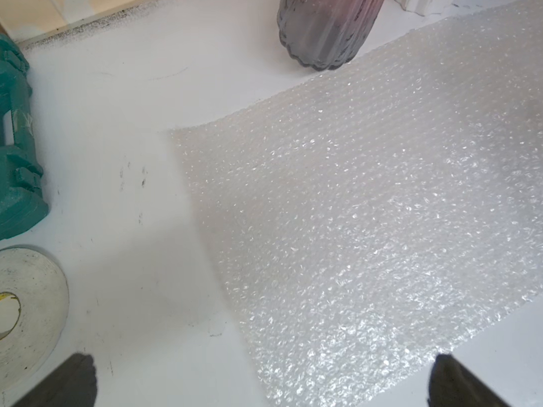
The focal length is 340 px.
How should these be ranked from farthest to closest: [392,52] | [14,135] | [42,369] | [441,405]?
[392,52] > [14,135] > [42,369] > [441,405]

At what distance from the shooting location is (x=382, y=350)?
30.2cm

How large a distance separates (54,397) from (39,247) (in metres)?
0.330

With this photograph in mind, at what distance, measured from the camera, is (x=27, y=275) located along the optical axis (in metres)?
0.329

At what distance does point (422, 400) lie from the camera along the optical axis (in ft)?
0.946

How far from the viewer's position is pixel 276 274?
328 mm

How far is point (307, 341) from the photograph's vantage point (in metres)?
0.307

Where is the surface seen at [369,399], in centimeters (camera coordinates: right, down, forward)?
(8.0, 15.0, 29.0)

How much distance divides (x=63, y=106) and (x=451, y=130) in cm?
46.8

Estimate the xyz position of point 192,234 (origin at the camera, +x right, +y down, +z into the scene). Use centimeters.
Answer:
(-8.2, 2.9, 34.6)

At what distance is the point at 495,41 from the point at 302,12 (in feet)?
0.832

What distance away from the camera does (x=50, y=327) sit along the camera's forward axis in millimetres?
312

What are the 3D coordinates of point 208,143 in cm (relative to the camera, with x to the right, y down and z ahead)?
(-7.4, -6.6, 38.3)

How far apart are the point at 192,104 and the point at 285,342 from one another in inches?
10.72

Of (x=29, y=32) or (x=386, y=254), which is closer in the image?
(x=386, y=254)

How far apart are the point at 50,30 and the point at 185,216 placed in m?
0.377

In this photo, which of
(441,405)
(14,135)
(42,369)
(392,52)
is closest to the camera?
(441,405)

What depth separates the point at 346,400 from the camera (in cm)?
29.0

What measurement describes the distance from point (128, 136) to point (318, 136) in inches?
8.87

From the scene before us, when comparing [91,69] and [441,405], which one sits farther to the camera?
[91,69]

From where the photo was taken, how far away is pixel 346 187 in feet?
1.169

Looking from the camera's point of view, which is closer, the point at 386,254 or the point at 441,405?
the point at 441,405

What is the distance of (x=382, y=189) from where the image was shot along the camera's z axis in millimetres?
354
